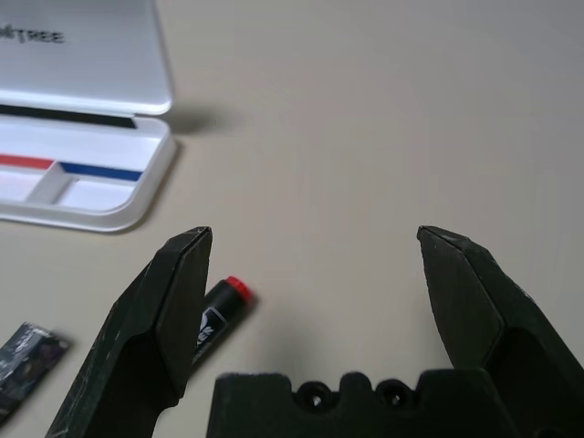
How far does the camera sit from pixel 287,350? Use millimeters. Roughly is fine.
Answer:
166 mm
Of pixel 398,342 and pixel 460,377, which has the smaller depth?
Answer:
pixel 460,377
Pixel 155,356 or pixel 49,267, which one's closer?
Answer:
pixel 155,356
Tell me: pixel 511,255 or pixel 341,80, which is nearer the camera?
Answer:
pixel 511,255
